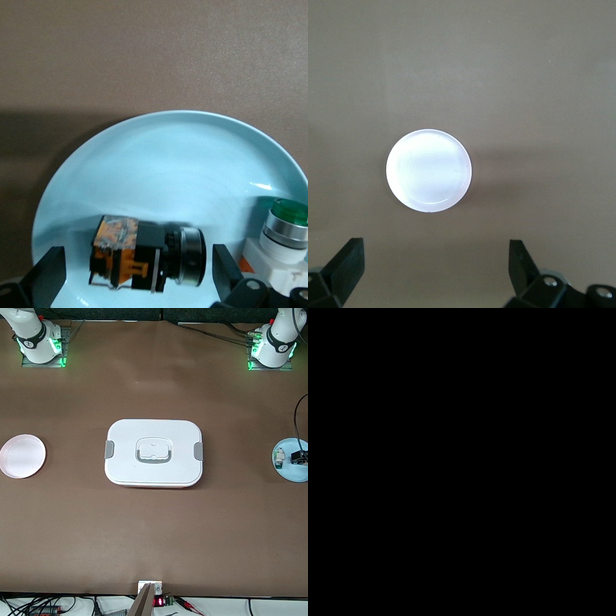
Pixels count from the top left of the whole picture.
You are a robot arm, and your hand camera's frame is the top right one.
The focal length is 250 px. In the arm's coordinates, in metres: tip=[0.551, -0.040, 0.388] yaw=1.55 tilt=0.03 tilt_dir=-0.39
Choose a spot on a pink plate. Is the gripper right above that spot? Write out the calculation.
Pink plate: at (428, 169)
Where the gripper would land: (450, 157)
Gap right in the image ≈ -0.047 m
Gap up in the image ≈ -0.027 m
Image right, in the arm's axes = (cos(yaw), sin(yaw)) = (cos(1.55), sin(1.55)) = (0.021, 1.000)
Image up, in the arm's axes = (-sin(yaw), cos(yaw)) = (-1.000, 0.021)
Move = gap right · image right + gap up · image up = -0.047 · (0.021, 1.000) + (-0.027) · (-1.000, 0.021) = (0.026, -0.048) m
Goal = tip + move = (0.551, -0.040) + (0.026, -0.048) = (0.577, -0.088) m
Length of the move = √(0.026² + (-0.048)²) = 0.055 m
Lined up (within 0.02 m)? 0.055 ≥ 0.02, so no
